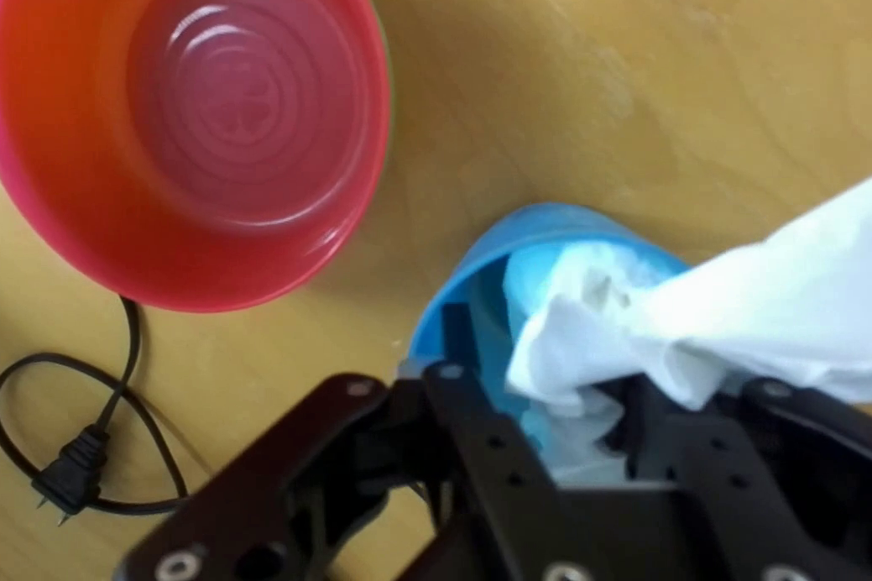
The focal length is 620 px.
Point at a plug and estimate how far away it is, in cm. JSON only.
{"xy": [65, 483], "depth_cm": 26.1}
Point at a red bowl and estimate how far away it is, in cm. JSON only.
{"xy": [181, 95], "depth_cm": 20.9}
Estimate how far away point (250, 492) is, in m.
0.092
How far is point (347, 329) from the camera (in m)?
0.237
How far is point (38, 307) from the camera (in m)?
0.256
